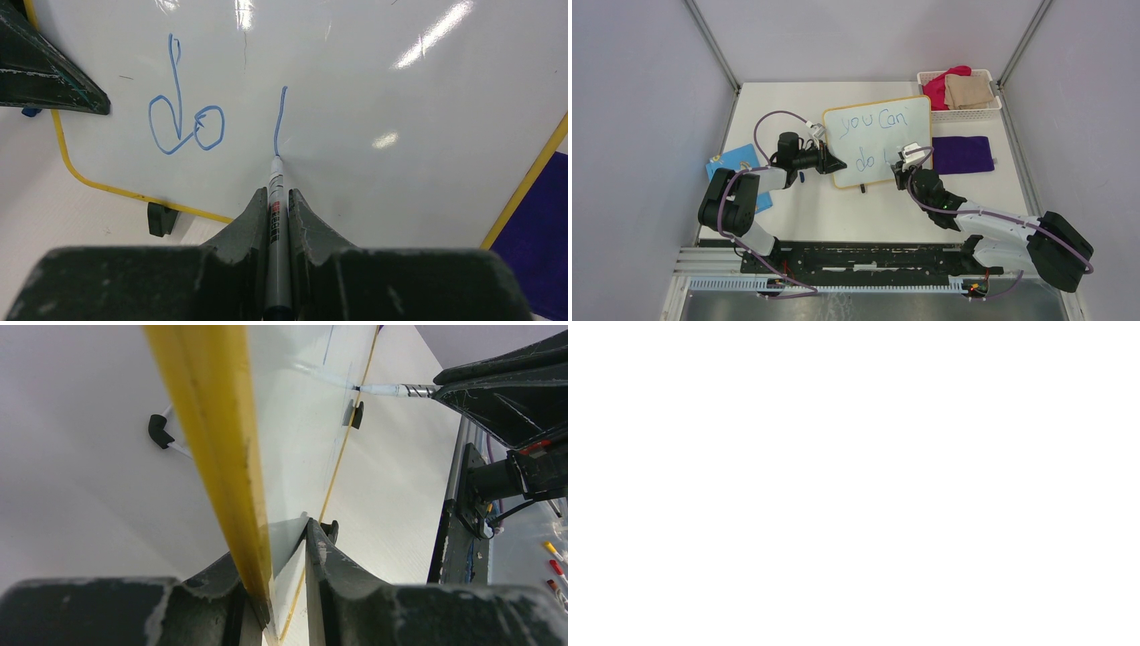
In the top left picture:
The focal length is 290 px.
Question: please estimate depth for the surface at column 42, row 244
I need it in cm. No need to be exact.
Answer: Roughly 26 centimetres.

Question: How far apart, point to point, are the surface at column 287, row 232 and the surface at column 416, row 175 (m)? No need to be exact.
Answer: Roughly 0.13 metres.

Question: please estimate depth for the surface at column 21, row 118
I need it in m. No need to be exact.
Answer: Roughly 0.32 metres.

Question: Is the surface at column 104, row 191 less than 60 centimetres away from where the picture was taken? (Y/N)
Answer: Y.

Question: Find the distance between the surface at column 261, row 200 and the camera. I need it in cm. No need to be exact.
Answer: Roughly 12 centimetres.

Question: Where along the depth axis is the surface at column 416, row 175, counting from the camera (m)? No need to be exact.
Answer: Roughly 0.20 metres.

